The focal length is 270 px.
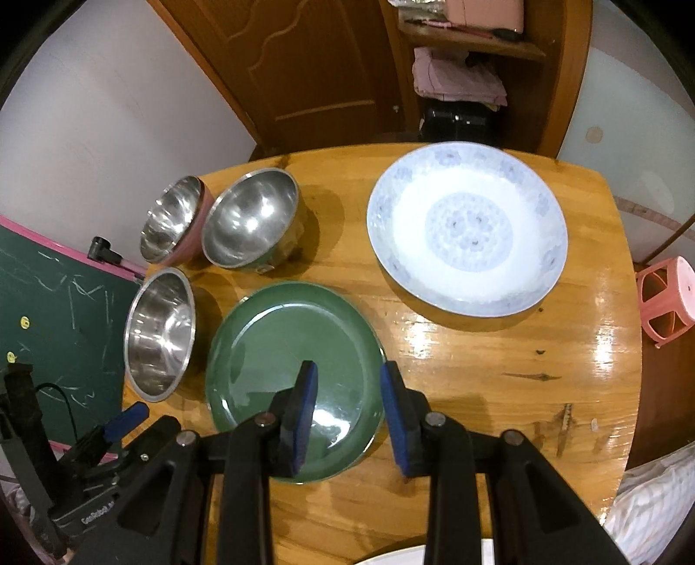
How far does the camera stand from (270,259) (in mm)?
219

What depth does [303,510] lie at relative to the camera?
18.5cm

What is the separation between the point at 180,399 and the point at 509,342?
35.0 centimetres

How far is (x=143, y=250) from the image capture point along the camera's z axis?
26.4 cm

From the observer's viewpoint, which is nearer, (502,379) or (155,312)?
(502,379)

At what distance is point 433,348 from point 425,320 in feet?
0.078

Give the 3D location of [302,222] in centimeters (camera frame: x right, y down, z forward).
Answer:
(-4.1, -6.9, 22.8)

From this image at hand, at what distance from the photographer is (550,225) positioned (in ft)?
0.581

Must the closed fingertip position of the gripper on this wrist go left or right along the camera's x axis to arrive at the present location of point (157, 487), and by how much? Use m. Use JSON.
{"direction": "left", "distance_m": 0.051}

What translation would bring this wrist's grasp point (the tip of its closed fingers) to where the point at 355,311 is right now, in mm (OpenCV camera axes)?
(5, -27, 78)

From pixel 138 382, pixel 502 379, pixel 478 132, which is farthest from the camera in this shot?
pixel 478 132

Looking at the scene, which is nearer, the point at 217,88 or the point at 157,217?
the point at 157,217

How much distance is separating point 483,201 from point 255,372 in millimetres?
269

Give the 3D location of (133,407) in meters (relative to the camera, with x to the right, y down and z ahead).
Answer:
(-0.197, 0.099, 0.168)

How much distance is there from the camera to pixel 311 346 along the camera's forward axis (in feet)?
0.726

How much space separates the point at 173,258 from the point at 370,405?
258 mm

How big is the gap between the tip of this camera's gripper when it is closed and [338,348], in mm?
84

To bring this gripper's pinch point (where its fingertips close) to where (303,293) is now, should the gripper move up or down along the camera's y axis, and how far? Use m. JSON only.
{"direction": "up", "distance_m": 0.042}

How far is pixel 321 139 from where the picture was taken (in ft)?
4.204

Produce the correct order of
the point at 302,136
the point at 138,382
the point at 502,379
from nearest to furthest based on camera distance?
1. the point at 502,379
2. the point at 138,382
3. the point at 302,136

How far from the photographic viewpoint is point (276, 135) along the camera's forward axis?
1.276m

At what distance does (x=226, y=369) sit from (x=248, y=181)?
191 millimetres

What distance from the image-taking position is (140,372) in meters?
0.241

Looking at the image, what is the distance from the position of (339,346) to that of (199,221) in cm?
20.3

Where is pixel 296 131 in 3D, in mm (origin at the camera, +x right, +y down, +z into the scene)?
(-286, -928, 1239)

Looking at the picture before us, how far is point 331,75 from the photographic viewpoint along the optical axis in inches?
34.33

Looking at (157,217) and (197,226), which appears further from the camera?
(157,217)
